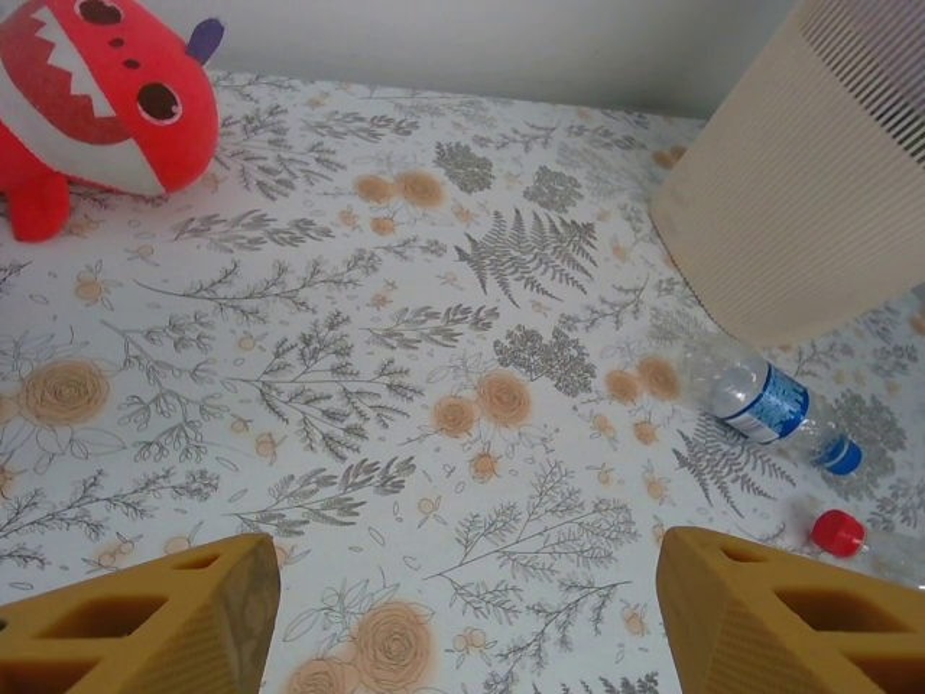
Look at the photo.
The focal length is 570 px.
Q1. In gripper-forward terms, how far away is the bin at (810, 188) from the tips in inches? Number only.
A1. 14.2

Q2. How far would the fingers have to move in a straight line to touch the red plush toy in inches? Number only.
A2. 13.3

Q3. how much distance between gripper fingers and the cap
Give it in inches. Number only.
A3. 16.9

Q4. Is the tool tip left of the bin?
A4. Yes.

